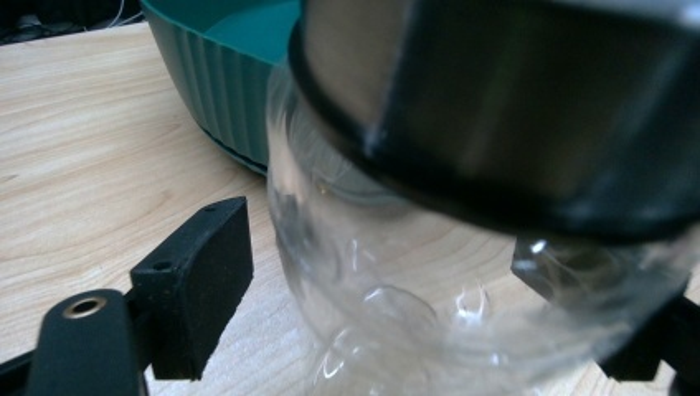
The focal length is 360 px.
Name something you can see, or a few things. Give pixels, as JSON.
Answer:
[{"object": "glass jar", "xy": [430, 273]}]

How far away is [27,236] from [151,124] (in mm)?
103

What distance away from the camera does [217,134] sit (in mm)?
192

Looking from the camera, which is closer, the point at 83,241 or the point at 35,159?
the point at 83,241

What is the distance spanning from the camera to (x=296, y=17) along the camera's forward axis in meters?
0.315

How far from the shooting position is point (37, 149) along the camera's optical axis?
0.233m

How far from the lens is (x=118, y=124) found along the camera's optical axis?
25.4 centimetres

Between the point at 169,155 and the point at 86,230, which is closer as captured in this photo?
the point at 86,230

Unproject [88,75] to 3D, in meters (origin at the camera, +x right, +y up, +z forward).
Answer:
(-0.214, 0.101, 0.290)

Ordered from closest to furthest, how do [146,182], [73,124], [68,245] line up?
1. [68,245]
2. [146,182]
3. [73,124]

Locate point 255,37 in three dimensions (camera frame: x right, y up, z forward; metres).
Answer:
(-0.079, 0.133, 0.295)

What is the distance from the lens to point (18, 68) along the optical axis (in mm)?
289

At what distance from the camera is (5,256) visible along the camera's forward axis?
0.183 meters

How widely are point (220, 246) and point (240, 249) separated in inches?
0.43

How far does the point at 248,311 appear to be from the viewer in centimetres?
17.4

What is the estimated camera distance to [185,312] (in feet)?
0.218

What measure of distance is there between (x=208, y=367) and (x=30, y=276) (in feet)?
0.346

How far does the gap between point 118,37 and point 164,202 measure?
21.9 cm
